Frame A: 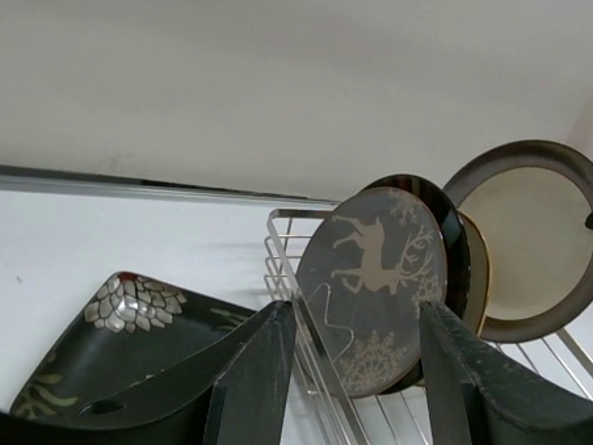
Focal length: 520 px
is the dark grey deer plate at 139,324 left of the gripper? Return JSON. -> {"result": true}
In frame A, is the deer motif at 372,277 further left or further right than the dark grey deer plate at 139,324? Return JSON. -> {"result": "right"}
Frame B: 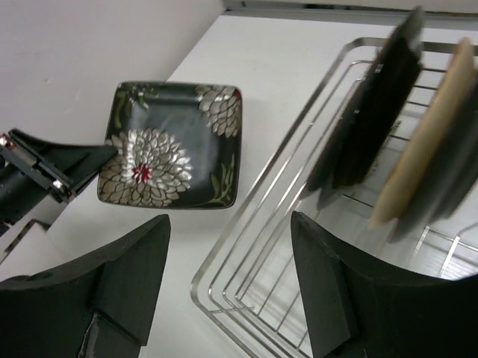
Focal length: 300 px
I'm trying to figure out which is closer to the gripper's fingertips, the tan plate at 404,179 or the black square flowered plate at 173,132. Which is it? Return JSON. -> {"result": "tan plate"}
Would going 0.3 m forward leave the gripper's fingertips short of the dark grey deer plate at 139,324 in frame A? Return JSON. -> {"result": false}
